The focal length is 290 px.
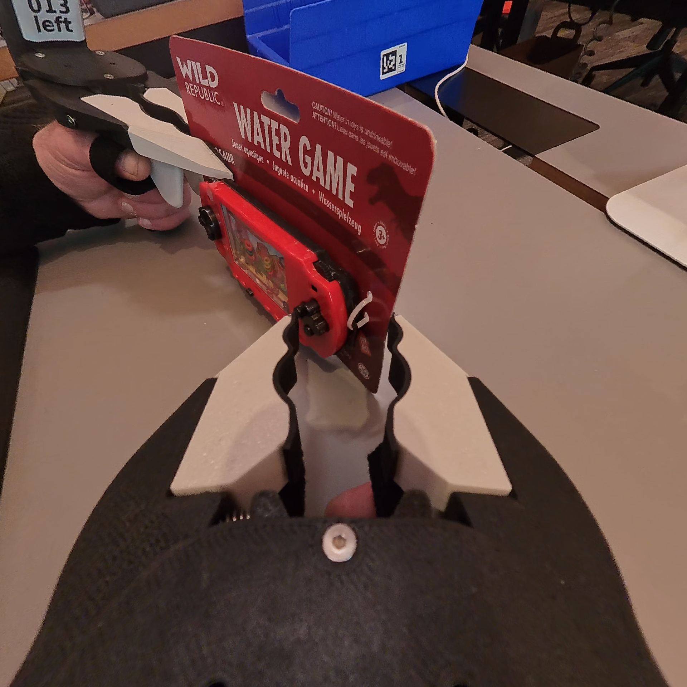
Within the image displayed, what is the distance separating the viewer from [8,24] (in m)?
0.188

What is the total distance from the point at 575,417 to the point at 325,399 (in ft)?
0.500

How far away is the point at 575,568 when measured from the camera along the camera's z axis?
1.96 inches

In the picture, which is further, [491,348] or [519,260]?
[519,260]

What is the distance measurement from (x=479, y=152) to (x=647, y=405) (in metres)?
0.294

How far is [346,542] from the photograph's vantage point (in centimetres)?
5.2

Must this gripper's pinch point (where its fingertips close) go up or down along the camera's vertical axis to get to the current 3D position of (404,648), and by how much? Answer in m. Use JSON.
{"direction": "down", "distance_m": 0.056}

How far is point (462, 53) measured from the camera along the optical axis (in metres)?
0.431

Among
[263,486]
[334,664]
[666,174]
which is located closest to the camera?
[334,664]

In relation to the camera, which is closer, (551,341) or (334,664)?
(334,664)

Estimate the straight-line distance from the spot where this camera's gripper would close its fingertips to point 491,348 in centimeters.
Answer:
11.5

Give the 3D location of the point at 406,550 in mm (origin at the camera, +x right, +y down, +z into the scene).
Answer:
(11, 35, 48)

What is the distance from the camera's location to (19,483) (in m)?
0.186

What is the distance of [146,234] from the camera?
310 millimetres

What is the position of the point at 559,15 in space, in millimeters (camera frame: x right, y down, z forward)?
(1869, -2836, 2495)

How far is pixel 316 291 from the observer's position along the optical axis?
14.1 centimetres

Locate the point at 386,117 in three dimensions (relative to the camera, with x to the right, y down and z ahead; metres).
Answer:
(0.013, -0.071, 0.091)

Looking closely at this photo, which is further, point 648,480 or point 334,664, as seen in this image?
point 648,480

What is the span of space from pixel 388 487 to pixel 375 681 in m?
0.134

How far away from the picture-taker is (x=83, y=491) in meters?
0.180

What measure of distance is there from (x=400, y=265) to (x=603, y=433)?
0.527 feet

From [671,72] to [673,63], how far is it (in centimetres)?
10.9

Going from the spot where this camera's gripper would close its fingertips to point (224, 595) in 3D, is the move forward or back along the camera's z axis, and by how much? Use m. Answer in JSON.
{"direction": "back", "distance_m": 0.109}

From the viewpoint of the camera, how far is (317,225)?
0.473 ft

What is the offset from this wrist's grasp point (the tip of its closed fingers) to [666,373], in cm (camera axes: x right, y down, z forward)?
(20.0, 3.3, 2.6)

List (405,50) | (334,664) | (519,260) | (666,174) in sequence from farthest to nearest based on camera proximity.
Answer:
1. (405,50)
2. (666,174)
3. (519,260)
4. (334,664)

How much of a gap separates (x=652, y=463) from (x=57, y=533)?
0.339 metres
